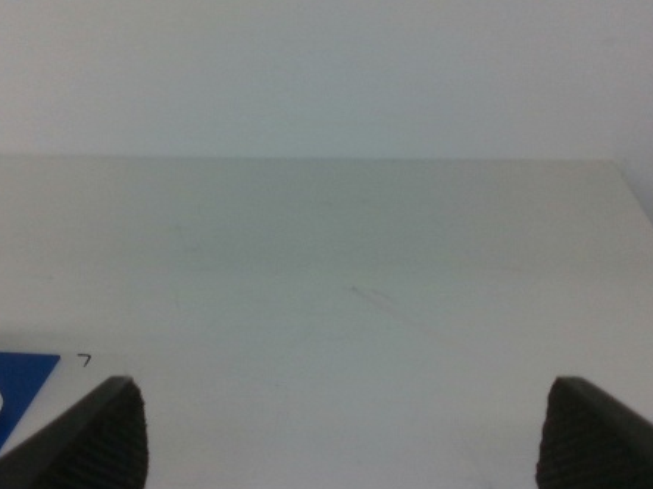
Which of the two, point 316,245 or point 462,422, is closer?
point 462,422

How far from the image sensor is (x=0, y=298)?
0.476 m

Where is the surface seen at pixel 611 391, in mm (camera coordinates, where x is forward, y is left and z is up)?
(391, -164, -85)

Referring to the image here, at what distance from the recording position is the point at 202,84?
62.9 centimetres

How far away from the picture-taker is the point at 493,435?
36.3cm

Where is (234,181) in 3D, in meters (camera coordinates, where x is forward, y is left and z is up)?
(0.629, 0.087, 0.060)

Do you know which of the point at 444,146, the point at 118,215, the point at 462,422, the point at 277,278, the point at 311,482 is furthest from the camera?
the point at 444,146

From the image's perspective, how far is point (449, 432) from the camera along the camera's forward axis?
1.199ft

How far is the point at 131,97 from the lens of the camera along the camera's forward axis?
64.1 centimetres

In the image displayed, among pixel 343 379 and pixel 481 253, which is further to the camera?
pixel 481 253

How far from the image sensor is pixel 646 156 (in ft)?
2.095

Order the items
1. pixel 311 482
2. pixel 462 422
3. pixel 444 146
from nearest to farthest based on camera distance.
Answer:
pixel 311 482 < pixel 462 422 < pixel 444 146

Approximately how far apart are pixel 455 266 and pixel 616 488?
412 millimetres

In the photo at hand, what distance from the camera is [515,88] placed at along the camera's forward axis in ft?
2.012

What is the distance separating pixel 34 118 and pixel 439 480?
534 mm

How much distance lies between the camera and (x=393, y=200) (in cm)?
59.3

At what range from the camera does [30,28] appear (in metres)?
0.610

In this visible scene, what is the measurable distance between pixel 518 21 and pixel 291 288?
311 millimetres

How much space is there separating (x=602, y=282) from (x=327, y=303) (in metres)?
0.197

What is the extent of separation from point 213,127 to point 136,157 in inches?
3.54

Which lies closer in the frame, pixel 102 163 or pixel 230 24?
pixel 230 24

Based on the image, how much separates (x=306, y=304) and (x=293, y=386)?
0.081 m

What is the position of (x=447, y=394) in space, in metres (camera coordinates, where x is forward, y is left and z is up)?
(0.391, -0.071, -0.087)
